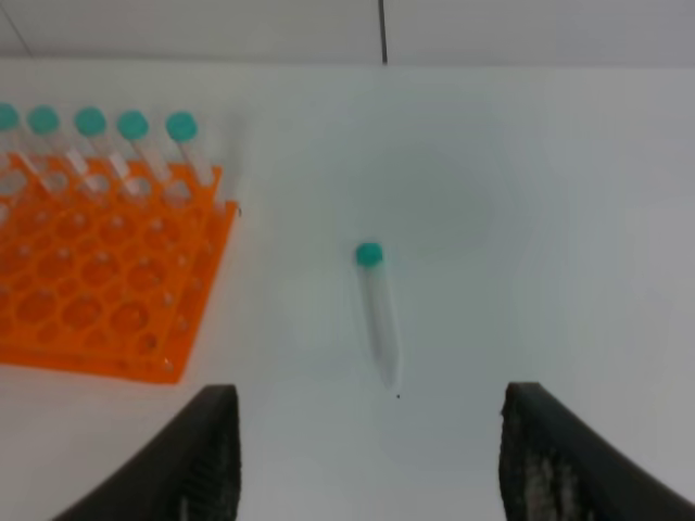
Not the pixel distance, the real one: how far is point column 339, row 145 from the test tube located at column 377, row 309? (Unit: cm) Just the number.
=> 16.7
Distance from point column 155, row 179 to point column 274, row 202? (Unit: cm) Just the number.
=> 10.1
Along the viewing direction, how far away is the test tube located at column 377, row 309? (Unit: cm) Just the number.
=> 49.5
